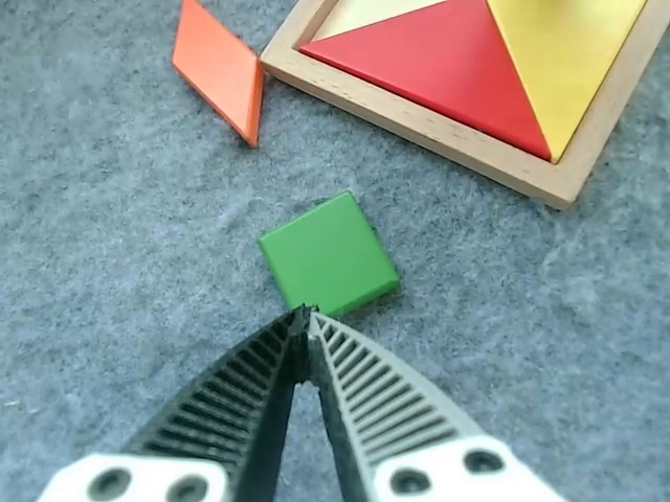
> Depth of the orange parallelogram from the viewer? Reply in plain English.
Roughly 17.9 centimetres.
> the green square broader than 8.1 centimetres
no
